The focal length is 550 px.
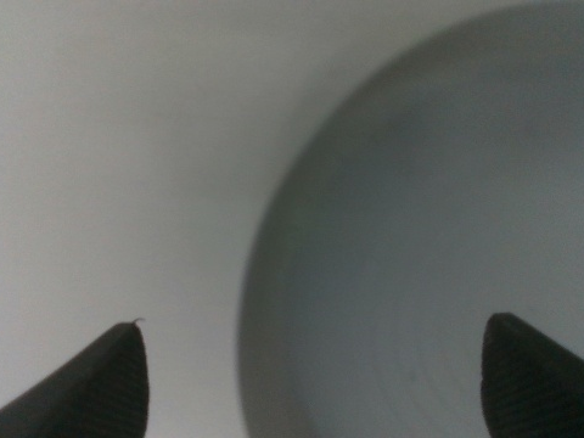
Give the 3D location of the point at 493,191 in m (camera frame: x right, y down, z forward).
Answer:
(0.062, -0.008, 0.169)

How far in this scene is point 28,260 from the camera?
0.167 m

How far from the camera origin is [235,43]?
0.528 ft

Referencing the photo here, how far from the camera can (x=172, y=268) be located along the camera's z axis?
17.0 cm

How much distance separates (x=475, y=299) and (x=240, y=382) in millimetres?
79

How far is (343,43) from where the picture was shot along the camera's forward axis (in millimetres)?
162

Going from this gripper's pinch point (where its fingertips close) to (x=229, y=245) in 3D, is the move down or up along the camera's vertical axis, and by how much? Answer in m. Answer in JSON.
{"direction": "up", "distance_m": 0.021}

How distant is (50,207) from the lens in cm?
16.5

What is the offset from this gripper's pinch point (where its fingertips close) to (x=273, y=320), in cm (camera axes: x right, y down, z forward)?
(-1.2, 0.2, 5.2)

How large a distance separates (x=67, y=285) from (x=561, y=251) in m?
0.153

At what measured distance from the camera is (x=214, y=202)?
168 mm

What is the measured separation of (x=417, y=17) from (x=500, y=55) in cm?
2.7

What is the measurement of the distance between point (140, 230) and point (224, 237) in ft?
0.083

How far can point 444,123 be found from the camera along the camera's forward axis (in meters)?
0.166

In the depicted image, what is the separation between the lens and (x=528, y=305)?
175 mm

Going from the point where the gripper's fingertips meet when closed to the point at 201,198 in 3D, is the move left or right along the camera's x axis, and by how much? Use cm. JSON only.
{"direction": "left", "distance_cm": 3.3}

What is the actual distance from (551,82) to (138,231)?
133 millimetres

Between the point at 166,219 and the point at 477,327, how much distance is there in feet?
0.340

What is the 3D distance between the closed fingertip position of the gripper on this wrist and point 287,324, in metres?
0.054

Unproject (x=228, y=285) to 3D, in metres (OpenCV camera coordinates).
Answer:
(-0.020, 0.021, 0.171)

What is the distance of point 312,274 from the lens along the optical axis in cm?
17.1

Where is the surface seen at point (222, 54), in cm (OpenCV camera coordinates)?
(-2.0, -4.8, 16.1)
